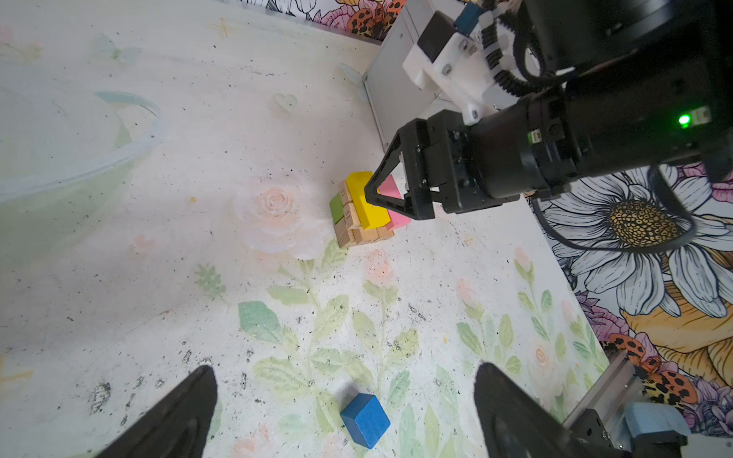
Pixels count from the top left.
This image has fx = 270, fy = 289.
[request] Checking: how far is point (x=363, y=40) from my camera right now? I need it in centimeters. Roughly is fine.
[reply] around 57cm
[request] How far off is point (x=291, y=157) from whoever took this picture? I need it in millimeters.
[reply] around 359mm
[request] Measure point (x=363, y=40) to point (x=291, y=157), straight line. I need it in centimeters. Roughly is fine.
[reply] around 36cm
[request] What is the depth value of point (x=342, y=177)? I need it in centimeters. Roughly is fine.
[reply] around 39cm
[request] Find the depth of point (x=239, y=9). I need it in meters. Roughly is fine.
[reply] around 0.41m
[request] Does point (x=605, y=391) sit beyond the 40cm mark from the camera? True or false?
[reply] true
